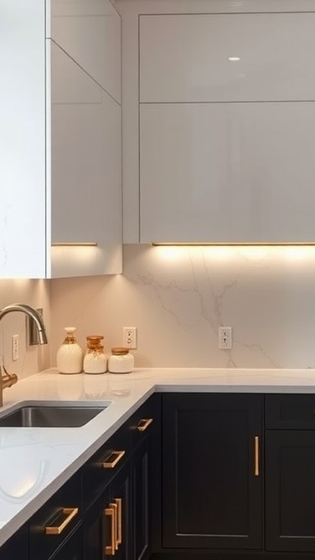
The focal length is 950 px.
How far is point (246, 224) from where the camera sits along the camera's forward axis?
13.9 feet

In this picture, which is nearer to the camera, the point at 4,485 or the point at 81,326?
the point at 4,485

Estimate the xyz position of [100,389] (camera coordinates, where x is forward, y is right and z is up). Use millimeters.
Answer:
(3711, -225, -430)

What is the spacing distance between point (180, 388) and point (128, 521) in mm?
726

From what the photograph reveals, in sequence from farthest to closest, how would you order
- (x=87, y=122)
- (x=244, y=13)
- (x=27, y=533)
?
1. (x=244, y=13)
2. (x=87, y=122)
3. (x=27, y=533)

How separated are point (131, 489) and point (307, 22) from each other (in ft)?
7.14

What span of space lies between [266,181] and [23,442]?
2.01m

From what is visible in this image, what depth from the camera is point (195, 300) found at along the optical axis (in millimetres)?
4478

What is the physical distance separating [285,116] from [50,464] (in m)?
2.34

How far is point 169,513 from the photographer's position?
156 inches

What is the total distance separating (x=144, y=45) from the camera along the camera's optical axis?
428 centimetres

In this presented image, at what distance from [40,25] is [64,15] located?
0.21 m

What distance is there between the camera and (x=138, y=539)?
3.63m

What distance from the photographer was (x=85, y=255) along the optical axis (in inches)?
143

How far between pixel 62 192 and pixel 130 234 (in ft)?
3.63

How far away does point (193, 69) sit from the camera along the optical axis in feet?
13.9

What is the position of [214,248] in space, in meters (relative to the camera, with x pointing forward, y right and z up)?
(4.47, 0.27, 0.15)

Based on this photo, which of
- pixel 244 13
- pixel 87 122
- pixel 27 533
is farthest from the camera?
pixel 244 13

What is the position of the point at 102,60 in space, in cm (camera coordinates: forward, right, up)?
(386, -22, 88)

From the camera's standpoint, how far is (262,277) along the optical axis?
14.6ft

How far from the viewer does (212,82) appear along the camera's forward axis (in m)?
4.24

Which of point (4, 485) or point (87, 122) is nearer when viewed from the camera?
point (4, 485)
